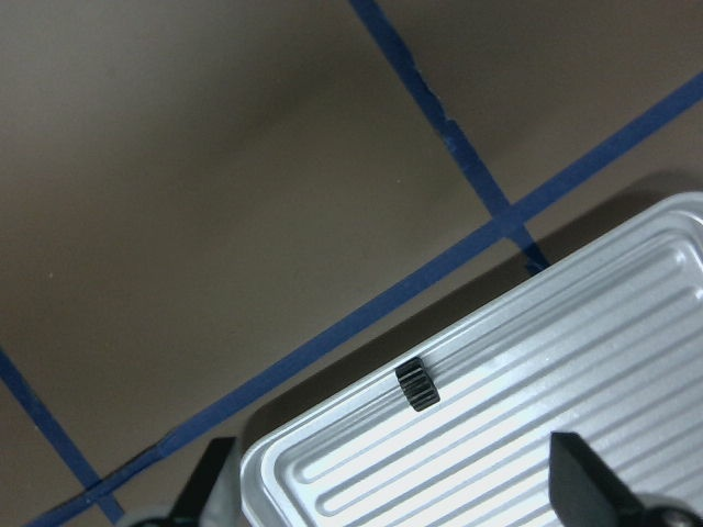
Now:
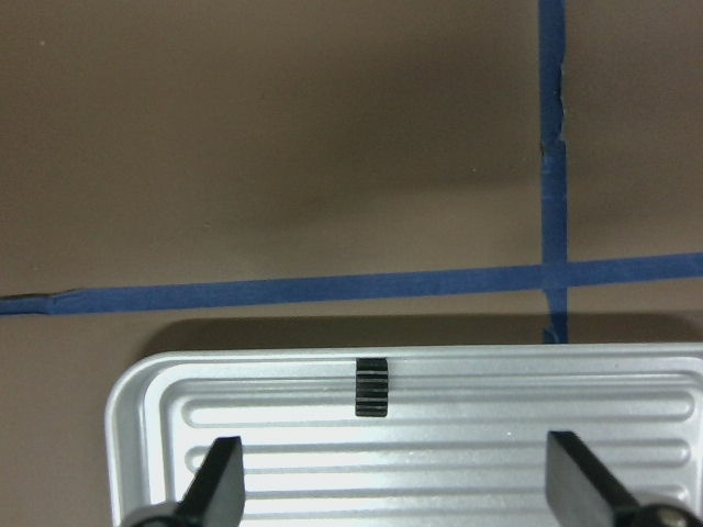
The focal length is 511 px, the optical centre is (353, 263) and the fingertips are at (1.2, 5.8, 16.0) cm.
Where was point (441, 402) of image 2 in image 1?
[479, 364]
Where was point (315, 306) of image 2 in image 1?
[344, 347]
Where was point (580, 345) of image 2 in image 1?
[561, 261]
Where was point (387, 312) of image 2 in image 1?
[399, 321]
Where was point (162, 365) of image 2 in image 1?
[260, 451]
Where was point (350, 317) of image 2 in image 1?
[375, 340]
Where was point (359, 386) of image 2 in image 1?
[405, 390]
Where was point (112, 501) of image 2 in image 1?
out of view
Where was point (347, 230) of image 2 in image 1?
[334, 278]
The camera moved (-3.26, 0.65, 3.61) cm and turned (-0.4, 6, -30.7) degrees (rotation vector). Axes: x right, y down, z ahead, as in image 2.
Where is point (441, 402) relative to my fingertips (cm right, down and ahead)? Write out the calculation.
In image 1: (479, 364)
Lens distortion: small
Corrected for the turn = (479, 364) rotated by (0.4, -6, 30.7) degrees = (359, 395)
Parallax in x = 359 − 441 = -82 px
Pixels from centre = 359 − 353 = 6 px
Depth = (focal length × move right − pixels from centre × move ahead) / parallax = (511 × (-3.26) − 6 × 3.61) / (-82) = (-1665.86 − 21.66) / (-82) = -1687.52 / (-82) = 20.6 cm
Right of the camera = (x − centre x) × depth / focal length = (441 − 353) × 20.6 / 511 = 3.5 cm
Down from the camera = (y − centre y) × depth / focal length = (402 − 263) × 20.6 / 511 = 5.6 cm
From the fingertips = (right, down, depth) − fingertips = (3.5, 5.6, 20.6) − (1.2, 5.8, 16.0) = (2.3, -0.2, 4.6) cm
Is that point where the fingertips would close? no
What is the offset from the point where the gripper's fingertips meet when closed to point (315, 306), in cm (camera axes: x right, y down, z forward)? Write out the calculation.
In image 1: (344, 347)
Lens distortion: small
Corrected for the turn = (344, 347) rotated by (0.4, -6, 30.7) degrees = (251, 314)
Parallax in x = 251 − 315 = -64 px
Pixels from centre = 251 − 353 = -102 px
Depth = (focal length × move right − pixels from centre × move ahead) / parallax = (511 × (-3.26) − (-102) × 3.61) / (-64) = (-1665.86 − (-368.22)) / (-64) = -1297.64 / (-64) = 20.3 cm
Right of the camera = (x − centre x) × depth / focal length = (315 − 353) × 20.3 / 511 = -1.5 cm
Down from the camera = (y − centre y) × depth / focal length = (306 − 263) × 20.3 / 511 = 1.7 cm
From the fingertips = (right, down, depth) − fingertips = (-1.5, 1.7, 20.3) − (1.2, 5.8, 16.0) = (-2.7, -4.1, 4.3) cm
Is that point where the fingertips would close? no
